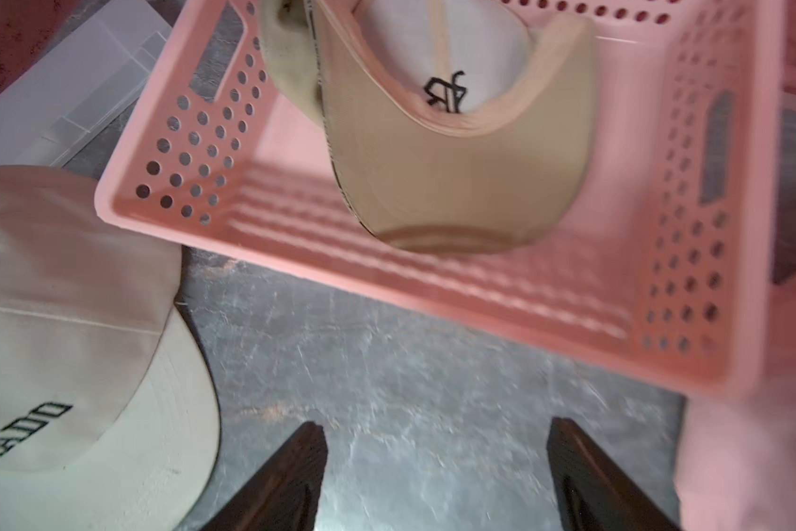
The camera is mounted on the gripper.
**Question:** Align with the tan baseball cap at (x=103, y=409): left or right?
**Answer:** left

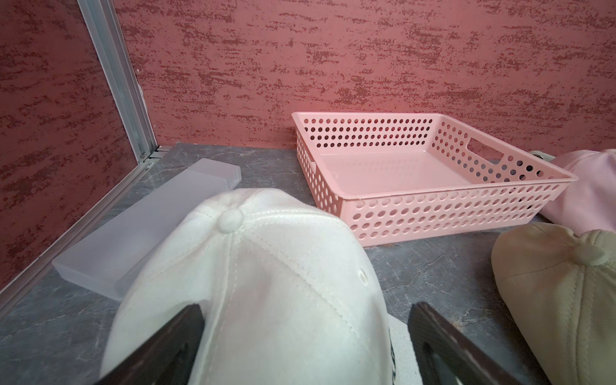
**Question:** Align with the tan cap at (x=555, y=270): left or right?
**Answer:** right

